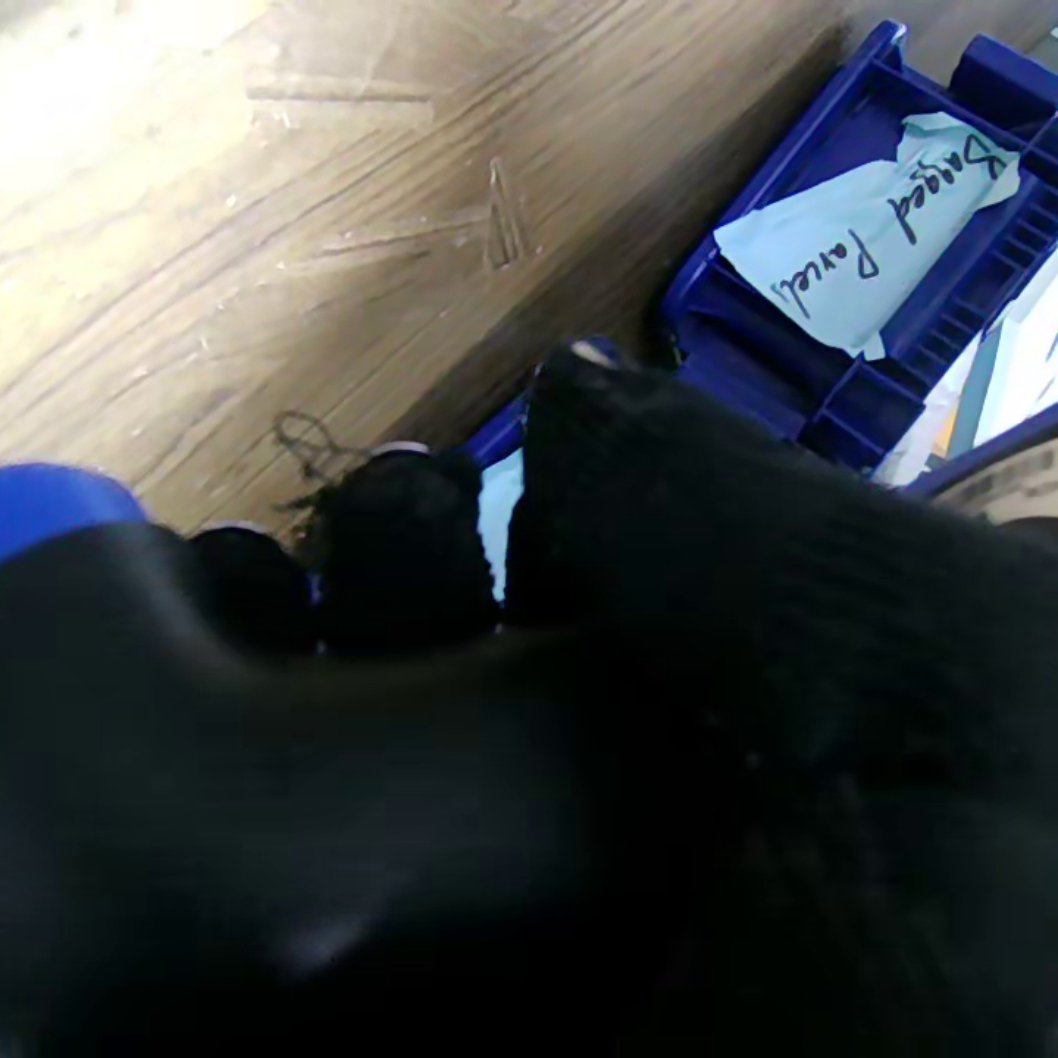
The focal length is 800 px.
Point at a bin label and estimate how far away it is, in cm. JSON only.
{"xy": [879, 235], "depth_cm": 38.9}
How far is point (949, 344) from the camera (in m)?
0.373
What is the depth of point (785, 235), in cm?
39.4
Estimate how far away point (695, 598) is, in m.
0.081
